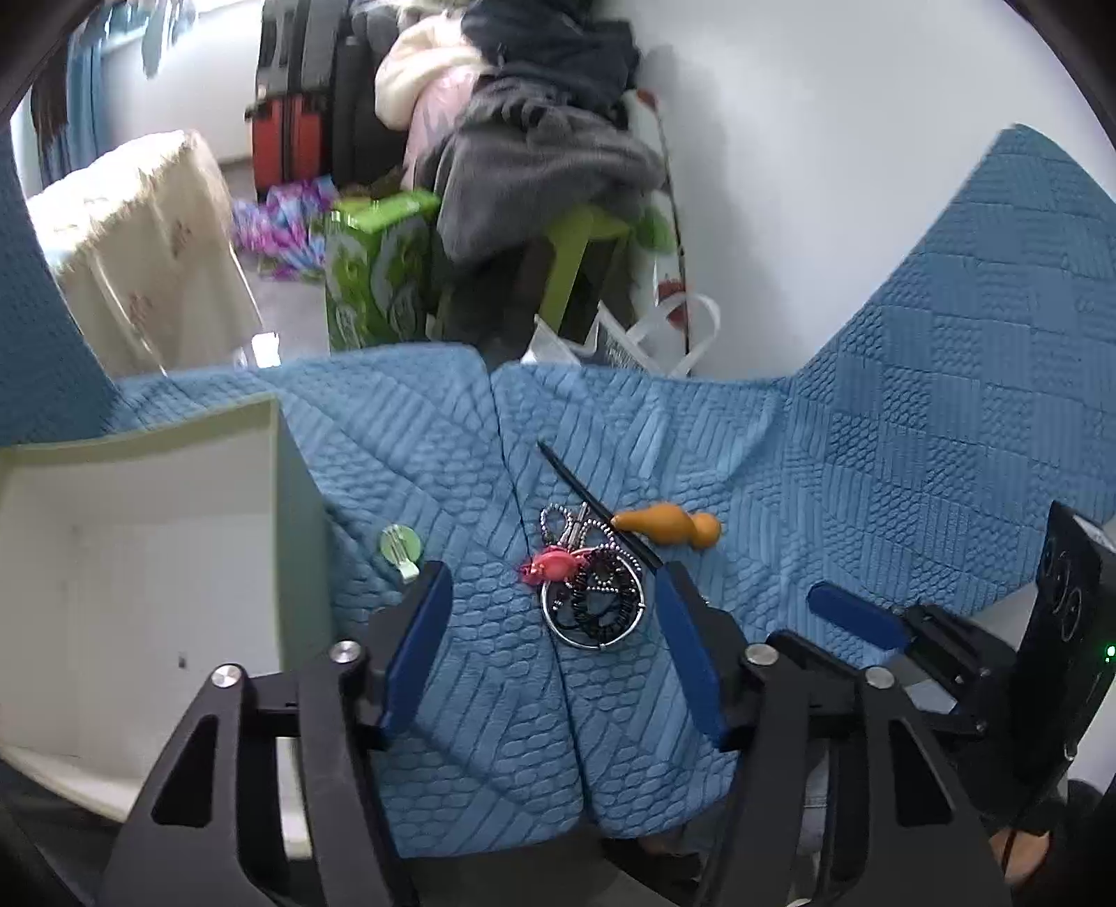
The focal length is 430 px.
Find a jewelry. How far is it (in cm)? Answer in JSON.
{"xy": [589, 593], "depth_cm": 26.0}
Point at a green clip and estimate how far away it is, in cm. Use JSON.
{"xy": [402, 549], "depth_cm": 23.3}
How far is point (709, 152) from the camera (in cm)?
59.6
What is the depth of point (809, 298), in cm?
49.8
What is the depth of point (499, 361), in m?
0.900
